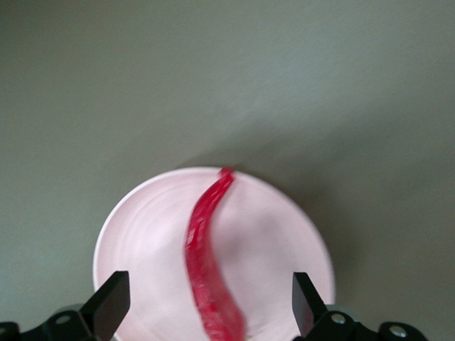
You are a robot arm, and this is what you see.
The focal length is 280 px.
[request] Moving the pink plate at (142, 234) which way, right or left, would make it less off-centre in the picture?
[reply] right
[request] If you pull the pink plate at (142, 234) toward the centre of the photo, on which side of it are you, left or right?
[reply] right
